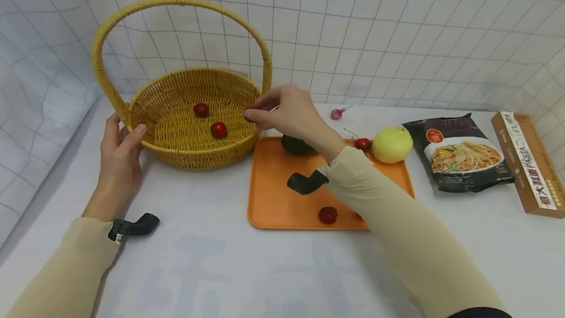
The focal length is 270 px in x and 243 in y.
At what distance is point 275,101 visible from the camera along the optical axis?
0.451 m

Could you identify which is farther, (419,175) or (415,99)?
(415,99)

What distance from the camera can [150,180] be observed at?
0.513 metres

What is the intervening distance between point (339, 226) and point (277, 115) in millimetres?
231

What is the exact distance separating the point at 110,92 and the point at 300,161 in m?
0.331

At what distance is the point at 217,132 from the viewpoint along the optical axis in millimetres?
558

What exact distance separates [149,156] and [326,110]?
15.70 inches

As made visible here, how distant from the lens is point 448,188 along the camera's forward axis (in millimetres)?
491

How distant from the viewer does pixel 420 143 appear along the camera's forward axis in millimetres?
555

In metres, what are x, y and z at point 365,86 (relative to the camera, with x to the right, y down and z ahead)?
(0.189, -0.184, 0.611)

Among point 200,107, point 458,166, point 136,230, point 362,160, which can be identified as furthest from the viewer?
point 200,107

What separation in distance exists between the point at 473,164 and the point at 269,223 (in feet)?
1.331

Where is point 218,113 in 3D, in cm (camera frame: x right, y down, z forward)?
(-13.9, -11.0, 61.1)

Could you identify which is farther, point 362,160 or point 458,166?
point 458,166

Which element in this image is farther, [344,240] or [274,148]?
[274,148]

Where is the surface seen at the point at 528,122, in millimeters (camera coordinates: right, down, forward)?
(558, -93, 582)

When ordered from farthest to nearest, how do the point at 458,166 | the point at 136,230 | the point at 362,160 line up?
the point at 458,166 → the point at 136,230 → the point at 362,160

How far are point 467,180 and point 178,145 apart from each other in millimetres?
566

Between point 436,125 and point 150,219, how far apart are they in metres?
0.573

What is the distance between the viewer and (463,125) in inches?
21.27

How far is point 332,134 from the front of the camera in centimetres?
35.8

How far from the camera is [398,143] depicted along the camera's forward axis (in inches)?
19.72

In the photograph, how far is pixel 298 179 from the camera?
1.276 feet
